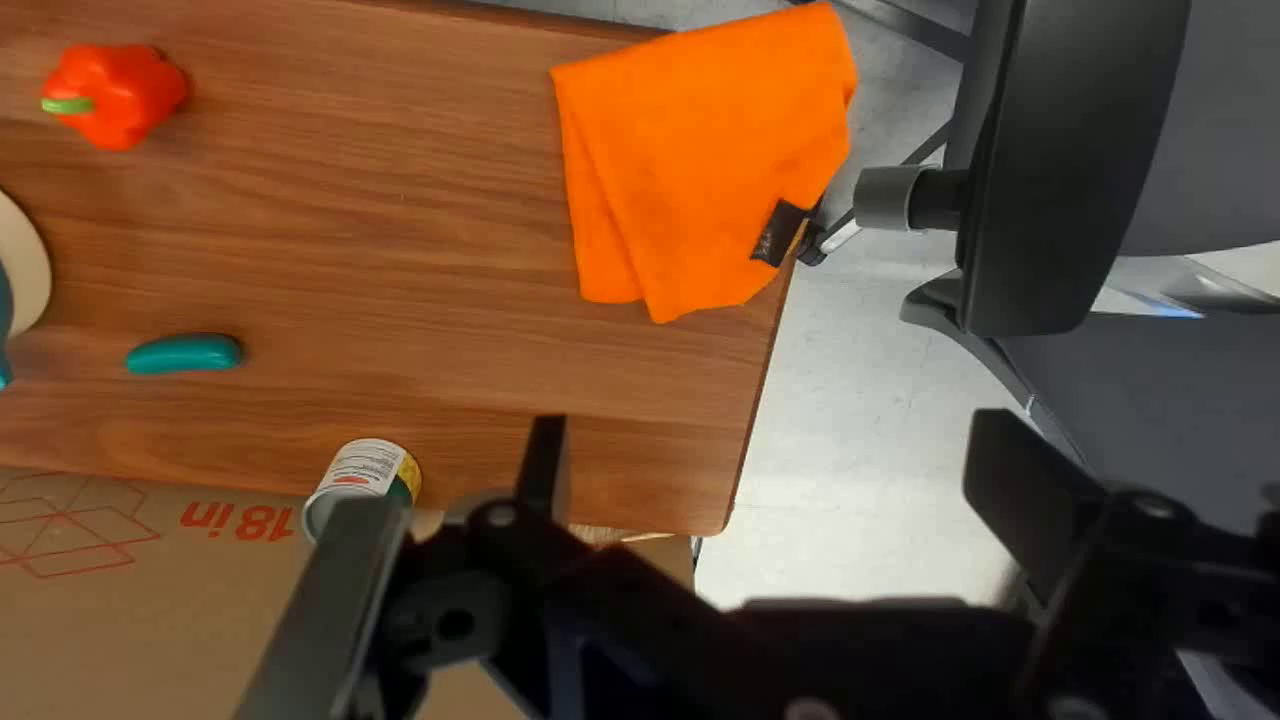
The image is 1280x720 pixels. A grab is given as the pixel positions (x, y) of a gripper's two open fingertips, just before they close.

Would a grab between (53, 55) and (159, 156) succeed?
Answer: Yes

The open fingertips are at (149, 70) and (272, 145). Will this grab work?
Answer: No

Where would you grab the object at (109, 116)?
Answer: [[79, 20], [155, 162]]

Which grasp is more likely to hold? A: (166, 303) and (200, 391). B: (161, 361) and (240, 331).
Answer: A

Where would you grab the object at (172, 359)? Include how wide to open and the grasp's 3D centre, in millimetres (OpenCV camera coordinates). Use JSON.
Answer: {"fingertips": [[178, 320], [199, 375]], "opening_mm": 41, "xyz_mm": [-296, -10, 479]}

